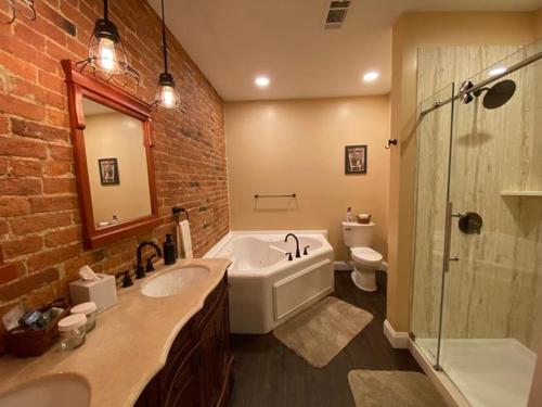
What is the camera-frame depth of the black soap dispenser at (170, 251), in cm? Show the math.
Edge pixels: (168, 233), (170, 265)
Actual size across the view ≈ 22.6 cm
Apparent size = √((170 - 168)² + (265 - 233)²) = 32 px
Focal length ≈ 220 px
Distance from the camera = focal length × actual size / apparent size = 220 × 22.6 / 32 = 155.4 cm
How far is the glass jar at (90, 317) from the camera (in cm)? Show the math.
Edge pixels: (87, 301), (87, 332)
Actual size across the view ≈ 11.6 cm
Apparent size = 332 - 301 = 31 px
Distance from the camera = focal length × actual size / apparent size = 220 × 11.6 / 31 = 82.3 cm
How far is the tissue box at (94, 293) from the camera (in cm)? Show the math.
Edge pixels: (69, 292), (117, 292)
Actual size across the view ≈ 21.0 cm
Apparent size = 117 - 69 = 48 px
Distance from the camera = focal length × actual size / apparent size = 220 × 21.0 / 48 = 96.2 cm
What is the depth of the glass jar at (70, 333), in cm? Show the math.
Edge pixels: (72, 314), (72, 349)
Actual size across the view ≈ 11.9 cm
Apparent size = 349 - 314 = 35 px
Distance from the camera = focal length × actual size / apparent size = 220 × 11.9 / 35 = 74.8 cm
